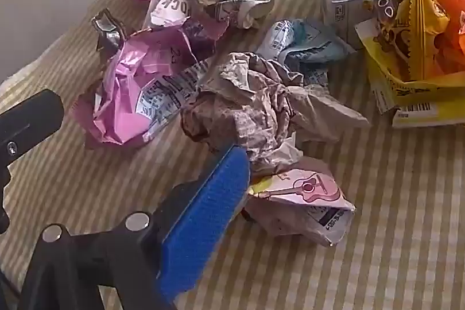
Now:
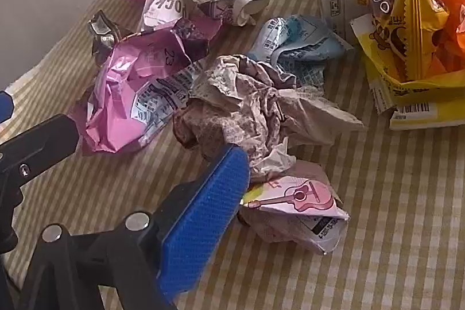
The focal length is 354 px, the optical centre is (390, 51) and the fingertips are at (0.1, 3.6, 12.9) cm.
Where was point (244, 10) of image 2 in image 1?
[250, 13]
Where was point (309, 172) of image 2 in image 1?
[315, 167]
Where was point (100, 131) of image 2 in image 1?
[107, 123]
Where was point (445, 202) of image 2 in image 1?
[444, 198]
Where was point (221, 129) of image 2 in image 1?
[233, 121]
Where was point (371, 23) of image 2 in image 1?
[375, 27]
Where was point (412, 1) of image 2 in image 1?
[416, 5]
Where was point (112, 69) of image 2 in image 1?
[121, 62]
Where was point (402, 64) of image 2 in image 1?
[405, 65]
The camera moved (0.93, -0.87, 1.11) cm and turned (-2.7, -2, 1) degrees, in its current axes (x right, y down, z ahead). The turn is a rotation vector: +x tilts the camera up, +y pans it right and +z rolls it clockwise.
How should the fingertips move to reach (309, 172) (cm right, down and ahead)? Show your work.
Match in image 1: (315, 167)
Lens distortion: small
Without the rotation = (315, 167) rotated by (2.7, 2, -1) degrees = (331, 149)
Shift in y = 149 - 172 = -23 px
Pixels from centre = 149 - 51 = 98 px
Depth = (focal length * move down - pixels from centre * move ahead) / shift = (354 * (-0.87) - 98 * 1.11) / (-23) = (-307.98 - 108.78) / (-23) = -416.76 / (-23) = 18.1 cm
Right of the camera ~ -4.4 cm
Down from the camera ~ 6.6 cm
Offset = (right, down, depth) - fingertips = (-4.4, 6.6, 18.1) - (0.1, 3.6, 12.9) = (-4.5, 3.0, 5.2) cm
Between the fingers? no
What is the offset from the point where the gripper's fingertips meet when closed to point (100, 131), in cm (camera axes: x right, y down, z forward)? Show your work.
Match in image 1: (107, 123)
Lens distortion: too large to triangulate
Depth by eye ~ 14.4 cm
Right of the camera ~ -16.2 cm
Down from the camera ~ 4.4 cm
Offset = (right, down, depth) - fingertips = (-16.2, 4.4, 14.4) - (0.1, 3.6, 12.9) = (-16.3, 0.8, 1.5) cm
Between the fingers? no
